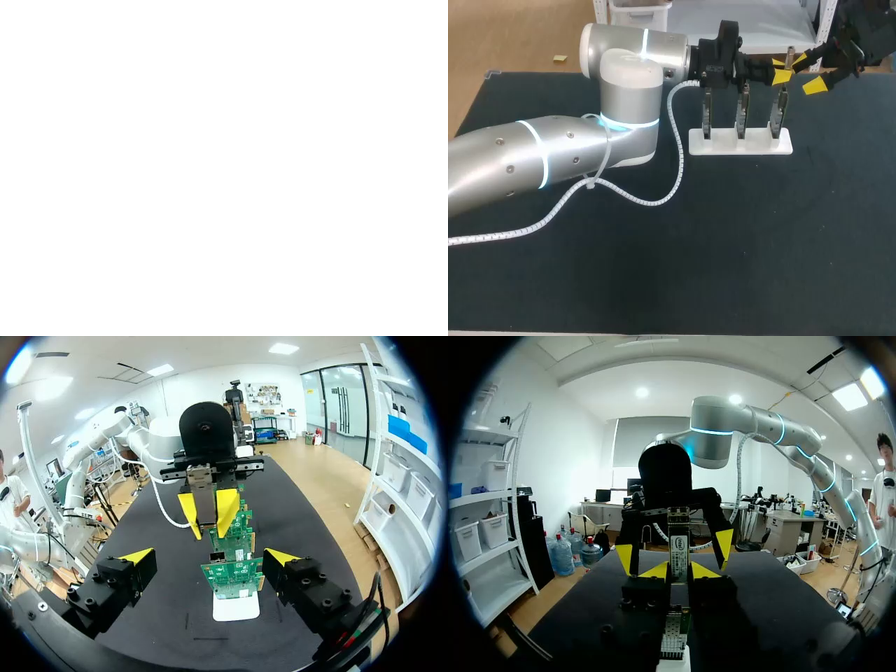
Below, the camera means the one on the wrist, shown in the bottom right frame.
How far does the camera sit from the optical module located at (676, 535) in m? Answer: 0.1 meters
How far does the camera sit from the spot at pixel (653, 411) in m? Answer: 2.5 meters
How far does the camera sit from the spot at pixel (761, 531) in m? Answer: 2.0 meters
How far does the camera sit from the spot at pixel (622, 583) in m? Answer: 0.3 meters
How far does the camera sit from the spot at pixel (615, 442) in m? Answer: 2.8 meters
